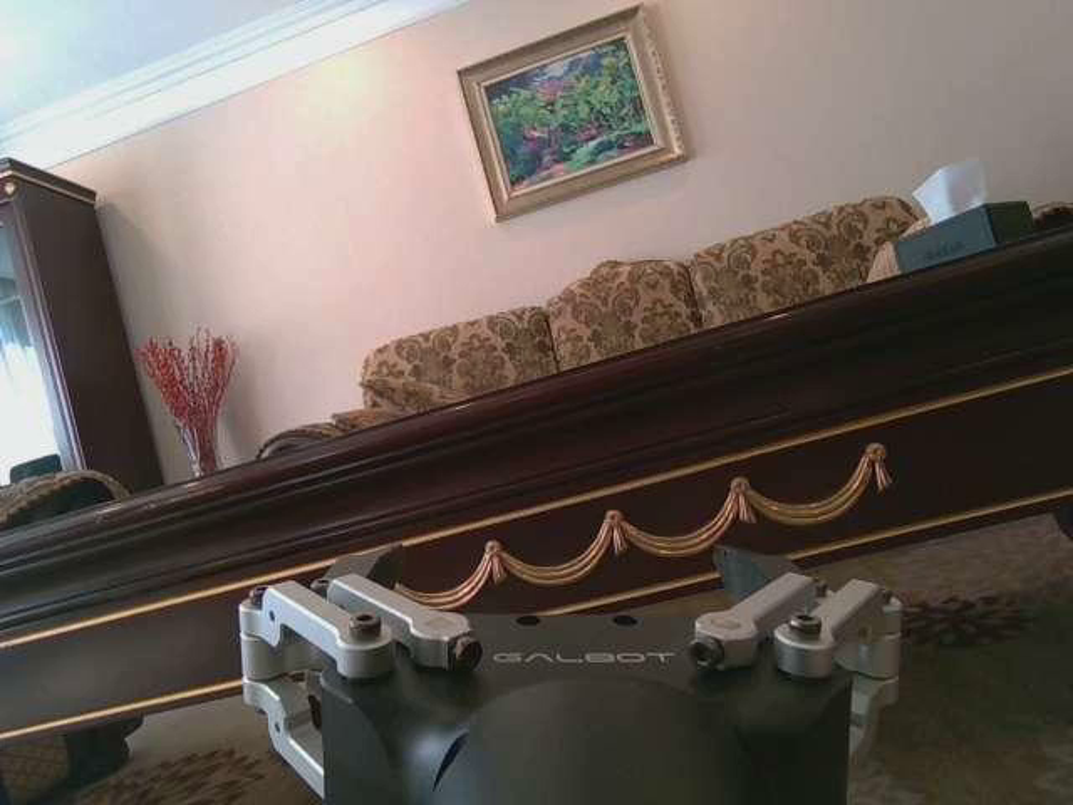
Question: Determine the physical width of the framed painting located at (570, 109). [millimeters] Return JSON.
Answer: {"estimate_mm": 794}

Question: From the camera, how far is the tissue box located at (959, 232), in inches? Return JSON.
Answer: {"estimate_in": 32.3}

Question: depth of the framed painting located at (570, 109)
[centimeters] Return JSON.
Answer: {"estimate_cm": 264.5}

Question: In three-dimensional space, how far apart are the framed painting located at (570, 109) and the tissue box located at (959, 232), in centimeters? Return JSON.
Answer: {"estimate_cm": 210.6}

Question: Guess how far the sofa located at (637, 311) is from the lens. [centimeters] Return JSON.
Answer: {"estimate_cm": 231.4}

